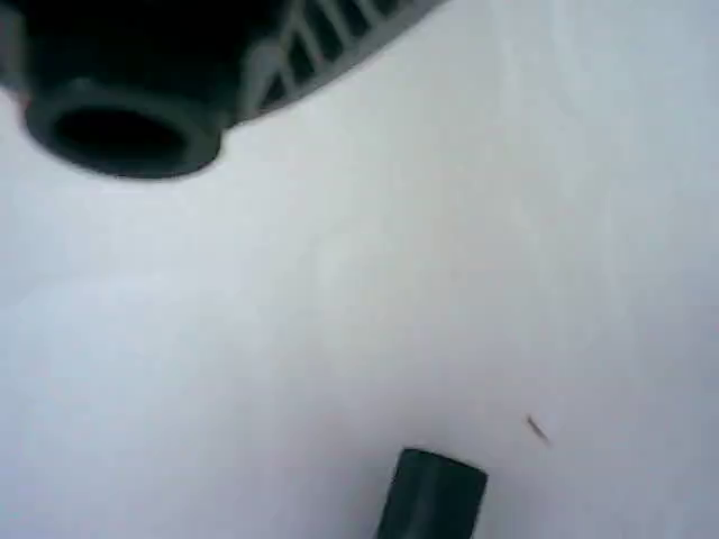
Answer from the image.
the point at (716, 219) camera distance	20.9 centimetres
